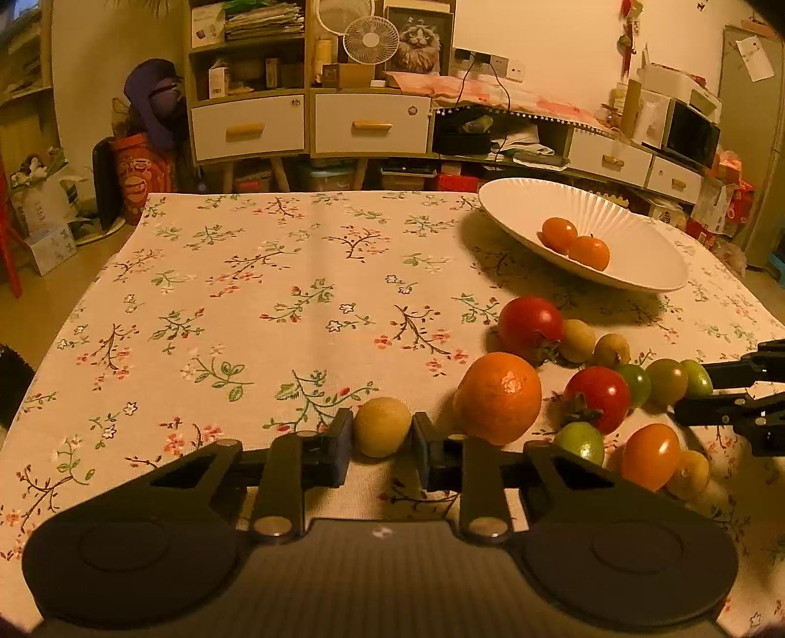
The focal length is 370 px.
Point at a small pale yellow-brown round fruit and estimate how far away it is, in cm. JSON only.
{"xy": [382, 419], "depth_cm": 14.5}
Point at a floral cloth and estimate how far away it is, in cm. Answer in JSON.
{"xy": [244, 317], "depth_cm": 21.8}
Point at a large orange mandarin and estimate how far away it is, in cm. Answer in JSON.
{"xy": [497, 402], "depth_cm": 14.3}
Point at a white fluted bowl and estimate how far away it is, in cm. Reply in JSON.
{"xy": [644, 262], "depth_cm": 28.1}
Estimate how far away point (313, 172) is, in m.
1.113
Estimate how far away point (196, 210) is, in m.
0.336
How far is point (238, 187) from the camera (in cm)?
111.0
